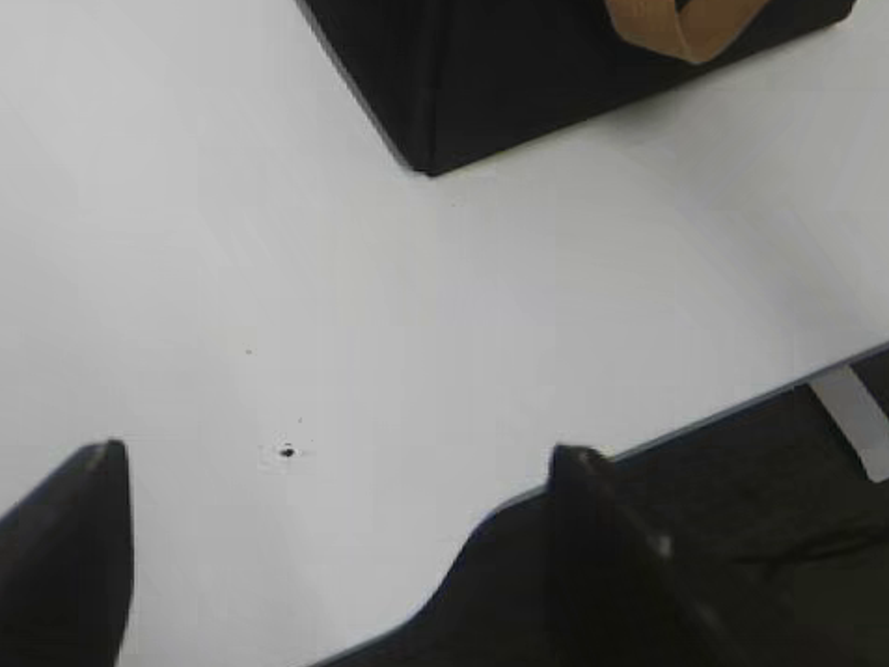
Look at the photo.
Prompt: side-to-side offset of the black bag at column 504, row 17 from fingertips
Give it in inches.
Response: 2.7 in right

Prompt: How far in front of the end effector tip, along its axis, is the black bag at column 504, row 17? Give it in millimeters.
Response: 273 mm

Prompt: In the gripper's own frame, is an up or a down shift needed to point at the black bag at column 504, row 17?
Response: up

